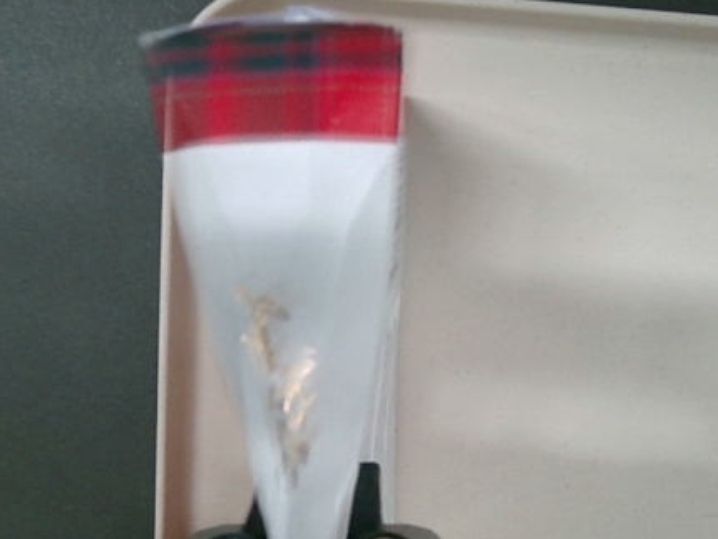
Estimate how far from the lens the point at (588, 49) is. A rough figure will do. Spell it out.
Two hundred seven millimetres
What's the distance to the point at (104, 42) from the camera position? A rough figure will do. Spell it out.
Two hundred eight millimetres
Range to the point at (225, 385)? A rough figure will do. Spell it out.
Two hundred nineteen millimetres
For this photo, is the point at (213, 230) or the point at (126, 529) closer to the camera?
The point at (213, 230)
